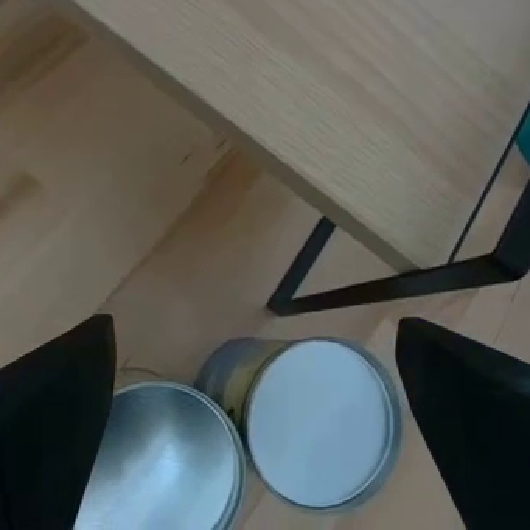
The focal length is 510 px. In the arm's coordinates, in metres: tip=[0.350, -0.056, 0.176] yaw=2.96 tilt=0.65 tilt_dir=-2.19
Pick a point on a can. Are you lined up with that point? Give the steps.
Can: pixel (303, 392)
Going straight down, the gripper lands at: (139, 363)
Error right in the picture ≈ 0.051 m
Error up in the picture ≈ -0.013 m
Picture right, in the arm's axes = (cos(yaw), sin(yaw)) = (cos(2.96), sin(2.96)) = (-0.984, 0.181)
Picture up, in the arm's axes = (-sin(yaw), cos(yaw)) = (-0.181, -0.984)
Move = error right · picture right + error up · picture up = 0.051 · (-0.984, 0.181) + (-0.013) · (-0.181, -0.984) = (-0.048, 0.022) m
New position = tip + move = (0.350, -0.056) + (-0.048, 0.022) = (0.302, -0.034) m
Length of the move = √((-0.048)² + 0.022²) = 0.053 m
Lined up (within 0.02 m)? 0.053 ≥ 0.02, so no
